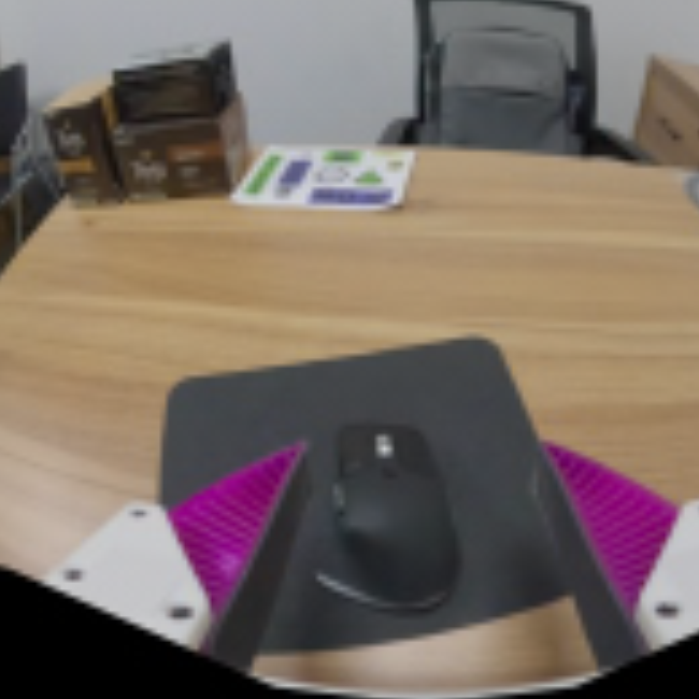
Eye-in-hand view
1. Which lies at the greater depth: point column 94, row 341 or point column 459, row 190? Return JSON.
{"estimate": "point column 459, row 190"}
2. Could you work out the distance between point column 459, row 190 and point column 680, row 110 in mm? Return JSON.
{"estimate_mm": 866}
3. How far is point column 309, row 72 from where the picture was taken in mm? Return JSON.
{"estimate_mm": 1518}
